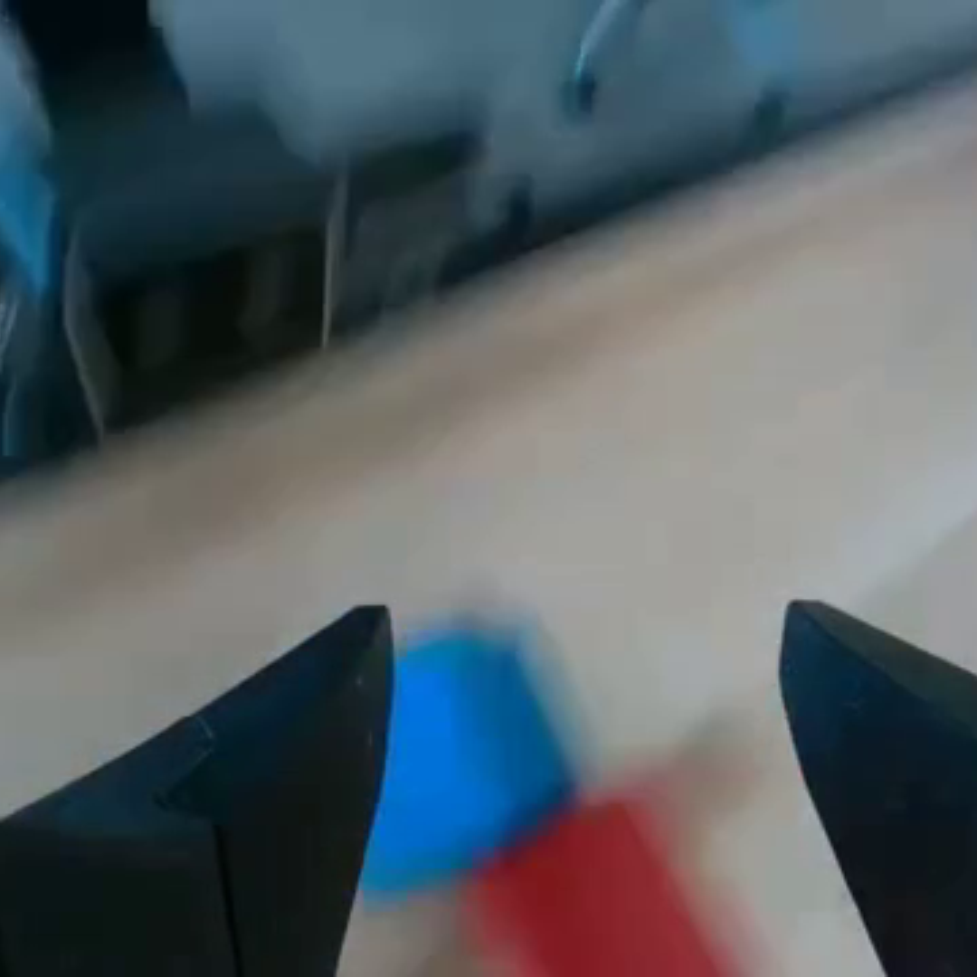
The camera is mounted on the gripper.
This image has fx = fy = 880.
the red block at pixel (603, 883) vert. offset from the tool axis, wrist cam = Down: 0.06 meters
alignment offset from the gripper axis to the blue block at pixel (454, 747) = Left: 0.02 meters, down: 0.04 meters
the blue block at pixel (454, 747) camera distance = 0.15 meters
